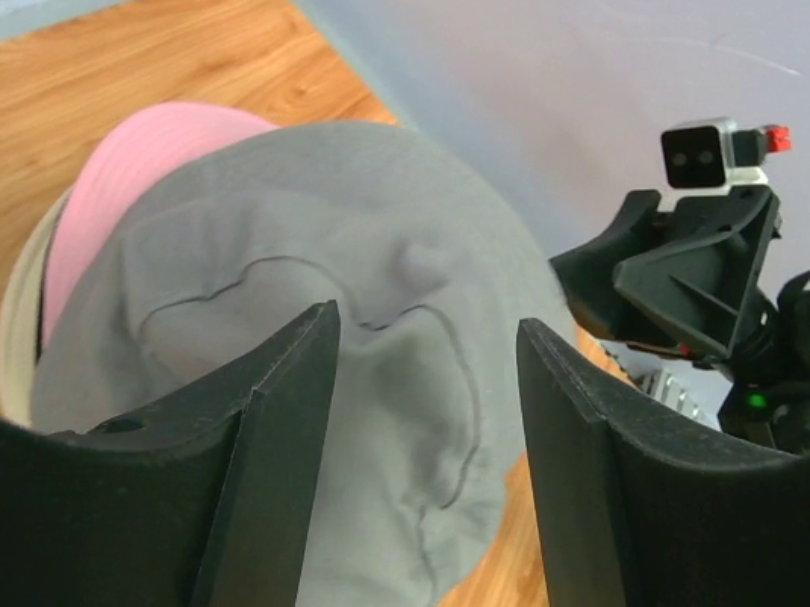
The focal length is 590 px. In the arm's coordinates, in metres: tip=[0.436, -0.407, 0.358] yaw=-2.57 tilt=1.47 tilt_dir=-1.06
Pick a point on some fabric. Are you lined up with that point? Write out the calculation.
Fabric: pixel (356, 214)
Going straight down, the gripper lands at: (351, 372)
Error right in the picture ≈ 0.001 m
Error up in the picture ≈ 0.066 m
Picture right, in the arm's axes = (cos(yaw), sin(yaw)) = (cos(-2.57), sin(-2.57)) = (-0.841, -0.541)
Picture up, in the arm's axes = (-sin(yaw), cos(yaw)) = (0.541, -0.841)
Move = error right · picture right + error up · picture up = 0.001 · (-0.841, -0.541) + 0.066 · (0.541, -0.841) = (0.035, -0.056) m
Target = tip + move = (0.436, -0.407) + (0.035, -0.056) = (0.471, -0.463) m
Length of the move = √(0.035² + (-0.056)²) = 0.066 m
Lined up (within 0.02 m)? 0.066 ≥ 0.02, so no
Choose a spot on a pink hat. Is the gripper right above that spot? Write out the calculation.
Pink hat: pixel (171, 133)
Going straight down, the gripper lands at: (351, 372)
Error right in the picture ≈ -0.067 m
Error up in the picture ≈ 0.150 m
Picture right, in the arm's axes = (cos(yaw), sin(yaw)) = (cos(-2.57), sin(-2.57)) = (-0.841, -0.541)
Picture up, in the arm's axes = (-sin(yaw), cos(yaw)) = (0.541, -0.841)
Move = error right · picture right + error up · picture up = -0.067 · (-0.841, -0.541) + 0.150 · (0.541, -0.841) = (0.137, -0.090) m
Target = tip + move = (0.436, -0.407) + (0.137, -0.090) = (0.573, -0.497) m
Length of the move = √(0.137² + (-0.090)²) = 0.164 m
Lined up (within 0.02 m)? 0.164 ≥ 0.02, so no
